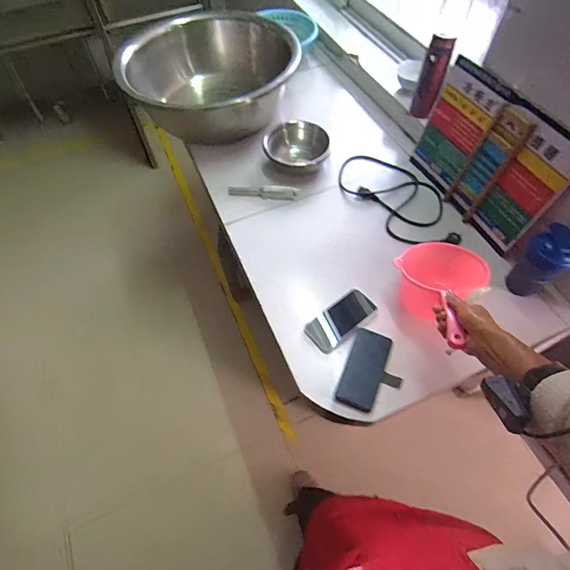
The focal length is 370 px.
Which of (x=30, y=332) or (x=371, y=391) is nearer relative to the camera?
(x=371, y=391)

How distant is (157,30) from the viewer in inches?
44.53

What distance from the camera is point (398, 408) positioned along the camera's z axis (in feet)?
2.39

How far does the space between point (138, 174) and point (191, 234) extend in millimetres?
469

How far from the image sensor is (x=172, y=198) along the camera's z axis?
2.25 m

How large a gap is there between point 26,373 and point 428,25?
209.3 cm

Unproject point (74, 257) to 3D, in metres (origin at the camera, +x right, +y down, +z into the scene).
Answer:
(-1.168, -0.154, 2.030)

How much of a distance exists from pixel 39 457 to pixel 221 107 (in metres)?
1.43

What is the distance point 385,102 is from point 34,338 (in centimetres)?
185.8

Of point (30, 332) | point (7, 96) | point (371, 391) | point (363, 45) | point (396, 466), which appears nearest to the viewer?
point (371, 391)

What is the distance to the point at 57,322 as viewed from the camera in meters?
1.85

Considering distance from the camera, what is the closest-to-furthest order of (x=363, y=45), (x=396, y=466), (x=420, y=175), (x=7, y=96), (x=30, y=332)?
1. (x=420, y=175)
2. (x=396, y=466)
3. (x=363, y=45)
4. (x=30, y=332)
5. (x=7, y=96)

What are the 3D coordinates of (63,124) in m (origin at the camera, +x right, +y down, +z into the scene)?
(-1.387, -1.002, 2.289)

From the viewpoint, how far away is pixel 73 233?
2.04 meters

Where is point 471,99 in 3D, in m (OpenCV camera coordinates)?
(0.442, -0.440, 0.867)

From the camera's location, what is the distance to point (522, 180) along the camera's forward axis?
0.81 meters

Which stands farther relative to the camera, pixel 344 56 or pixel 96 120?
pixel 96 120

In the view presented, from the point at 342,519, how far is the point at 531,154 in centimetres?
81.4

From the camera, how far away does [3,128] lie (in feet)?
7.36

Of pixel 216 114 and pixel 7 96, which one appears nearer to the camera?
pixel 216 114

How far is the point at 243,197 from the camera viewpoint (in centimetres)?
103.4

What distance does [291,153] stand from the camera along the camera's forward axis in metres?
1.07

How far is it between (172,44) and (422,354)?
117.1cm
